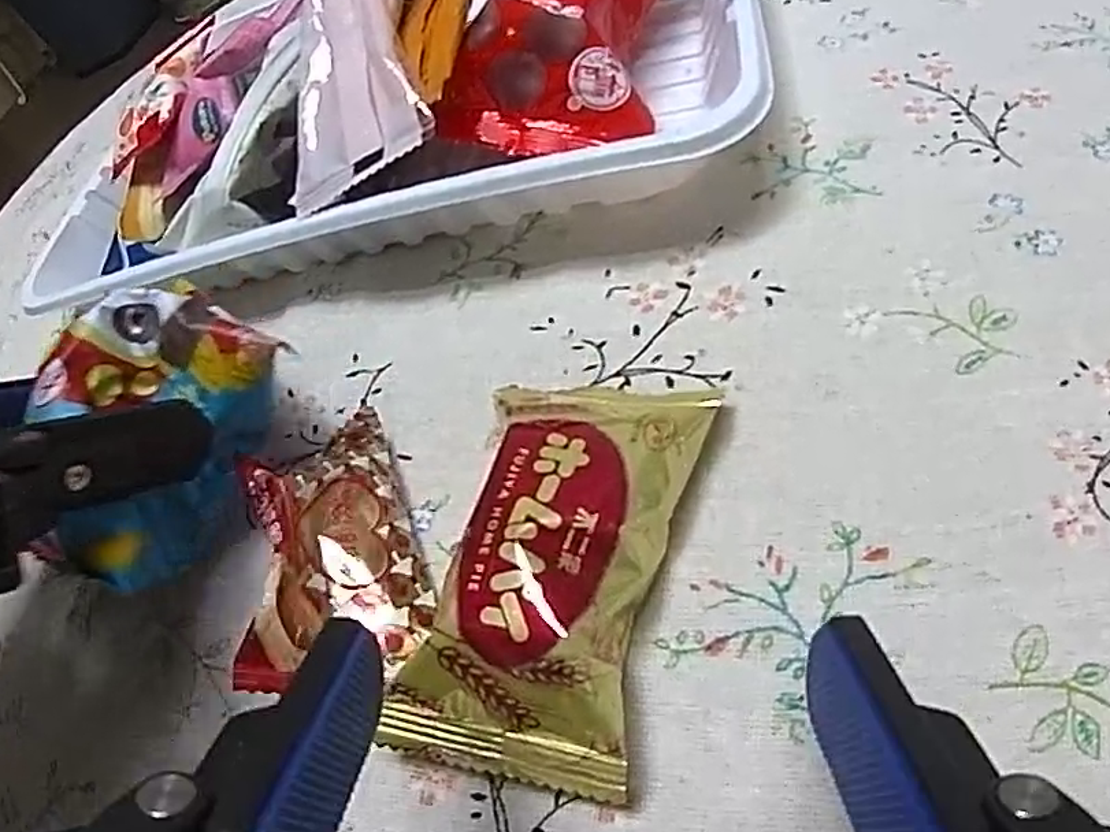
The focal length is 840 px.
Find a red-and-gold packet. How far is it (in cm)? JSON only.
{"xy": [513, 687], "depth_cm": 14.9}
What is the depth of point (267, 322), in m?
0.252
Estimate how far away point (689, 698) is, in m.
0.150
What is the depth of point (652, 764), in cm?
14.4
